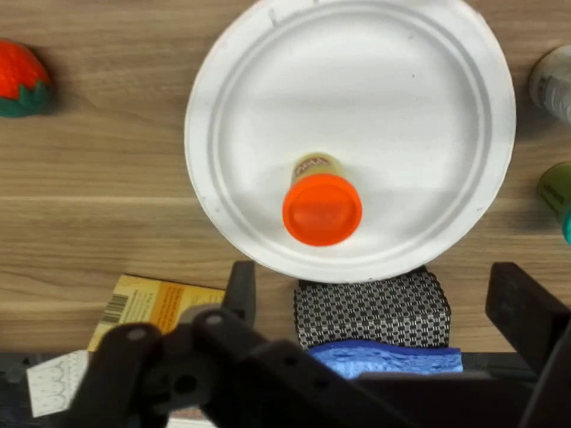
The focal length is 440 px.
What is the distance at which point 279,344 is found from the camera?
0.097 metres

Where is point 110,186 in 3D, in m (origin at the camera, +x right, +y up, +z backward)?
(-0.131, 0.020, -0.328)

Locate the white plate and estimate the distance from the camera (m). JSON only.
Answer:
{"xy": [351, 107], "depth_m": 0.294}

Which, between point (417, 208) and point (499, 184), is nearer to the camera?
point (499, 184)

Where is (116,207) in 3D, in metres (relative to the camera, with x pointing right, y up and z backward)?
(-0.130, 0.005, -0.337)

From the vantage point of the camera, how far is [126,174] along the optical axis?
0.322 metres

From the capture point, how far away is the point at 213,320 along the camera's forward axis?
0.371 ft

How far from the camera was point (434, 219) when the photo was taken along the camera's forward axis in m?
0.323

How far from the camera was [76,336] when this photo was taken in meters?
0.411

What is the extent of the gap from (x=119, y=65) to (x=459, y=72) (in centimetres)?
21.4

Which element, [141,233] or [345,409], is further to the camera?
[141,233]

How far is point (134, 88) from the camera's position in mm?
289

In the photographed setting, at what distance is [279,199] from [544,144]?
0.635 feet

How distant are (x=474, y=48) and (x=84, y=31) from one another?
9.29 inches

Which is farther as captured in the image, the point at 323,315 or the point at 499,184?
the point at 323,315

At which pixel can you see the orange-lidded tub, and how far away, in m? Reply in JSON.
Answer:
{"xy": [321, 201], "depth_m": 0.268}

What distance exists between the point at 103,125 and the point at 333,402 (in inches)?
10.93

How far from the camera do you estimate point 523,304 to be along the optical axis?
0.440ft

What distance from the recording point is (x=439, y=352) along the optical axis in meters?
0.314
